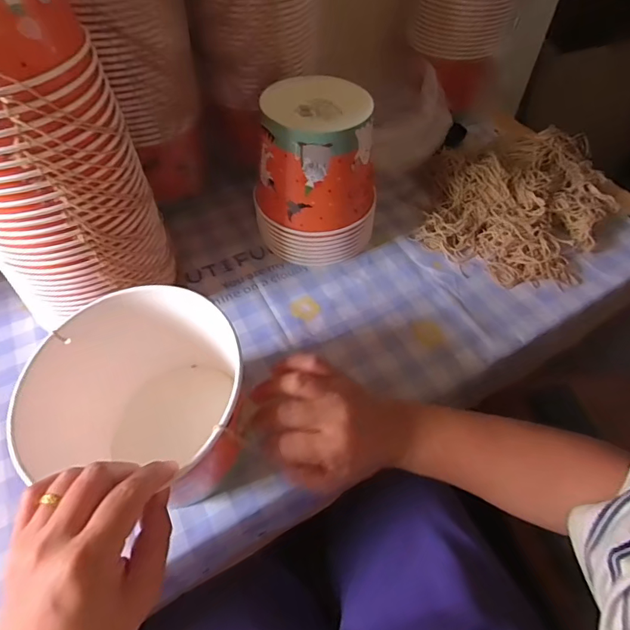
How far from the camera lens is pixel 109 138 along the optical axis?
0.388 m

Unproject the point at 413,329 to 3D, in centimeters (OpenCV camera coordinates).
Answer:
(12.1, 1.5, 53.7)

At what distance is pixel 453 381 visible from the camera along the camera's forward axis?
0.517 meters

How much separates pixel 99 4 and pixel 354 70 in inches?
18.69

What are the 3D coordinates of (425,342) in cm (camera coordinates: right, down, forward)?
(13.3, 3.0, 52.8)

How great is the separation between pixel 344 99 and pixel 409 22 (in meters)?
0.337

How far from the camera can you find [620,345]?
2.908ft

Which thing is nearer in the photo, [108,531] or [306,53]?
[108,531]

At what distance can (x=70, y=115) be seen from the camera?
0.345 metres

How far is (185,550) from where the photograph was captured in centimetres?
41.4

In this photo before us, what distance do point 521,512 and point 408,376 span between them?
6.51 inches

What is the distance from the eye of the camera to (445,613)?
1.580ft

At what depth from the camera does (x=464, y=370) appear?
52.2 centimetres

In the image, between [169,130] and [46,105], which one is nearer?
[46,105]

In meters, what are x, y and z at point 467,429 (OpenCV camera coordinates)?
(0.135, 0.098, 0.399)

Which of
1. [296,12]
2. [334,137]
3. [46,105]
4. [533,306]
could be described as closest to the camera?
[46,105]

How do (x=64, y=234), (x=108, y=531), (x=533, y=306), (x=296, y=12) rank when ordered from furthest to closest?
(x=533, y=306), (x=296, y=12), (x=64, y=234), (x=108, y=531)

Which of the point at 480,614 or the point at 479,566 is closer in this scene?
the point at 480,614

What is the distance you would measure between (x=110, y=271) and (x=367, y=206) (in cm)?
30.9

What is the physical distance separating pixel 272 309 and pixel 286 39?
336 millimetres

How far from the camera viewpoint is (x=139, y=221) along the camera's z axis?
468 mm

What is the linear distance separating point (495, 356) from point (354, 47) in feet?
1.915

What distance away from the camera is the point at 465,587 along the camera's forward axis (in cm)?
49.3
